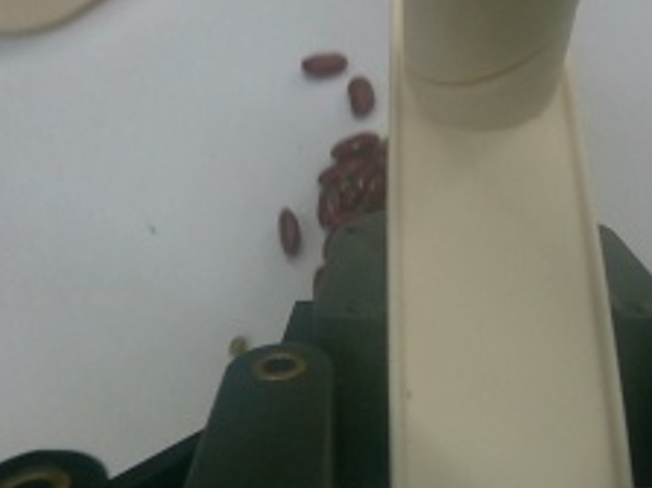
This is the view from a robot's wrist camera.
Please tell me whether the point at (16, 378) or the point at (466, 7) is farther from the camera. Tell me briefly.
The point at (16, 378) is the more distant one.
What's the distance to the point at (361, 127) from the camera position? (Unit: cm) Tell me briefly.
22.3 centimetres or so.
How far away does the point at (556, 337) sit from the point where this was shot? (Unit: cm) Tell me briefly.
The camera is 7.3 centimetres from the point at (556, 337).
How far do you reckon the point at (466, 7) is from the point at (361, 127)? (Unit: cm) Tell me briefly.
They're about 14.9 centimetres apart.
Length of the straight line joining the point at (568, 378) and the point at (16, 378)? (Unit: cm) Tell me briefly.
roughly 16.8 centimetres
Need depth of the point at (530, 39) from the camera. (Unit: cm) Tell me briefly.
7.7 centimetres or so.
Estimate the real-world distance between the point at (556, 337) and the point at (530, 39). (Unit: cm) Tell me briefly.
Approximately 3.7 centimetres.
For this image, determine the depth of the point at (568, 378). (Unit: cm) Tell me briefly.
The camera is 7.0 centimetres from the point at (568, 378).
